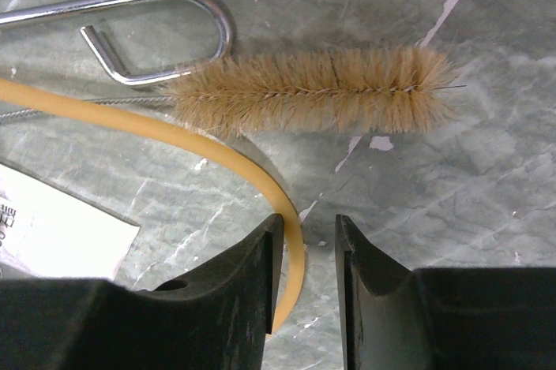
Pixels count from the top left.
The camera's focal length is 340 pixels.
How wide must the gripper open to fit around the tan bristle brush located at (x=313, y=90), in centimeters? Approximately 2.9 centimeters.
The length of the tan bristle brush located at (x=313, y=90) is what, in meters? It measures roughly 0.107 meters.
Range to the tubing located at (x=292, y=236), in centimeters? Around 15.4 centimeters.
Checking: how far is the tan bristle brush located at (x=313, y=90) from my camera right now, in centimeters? The depth is 12.6 centimeters.
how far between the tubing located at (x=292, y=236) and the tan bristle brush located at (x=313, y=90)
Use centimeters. The distance is about 6.6 centimeters.
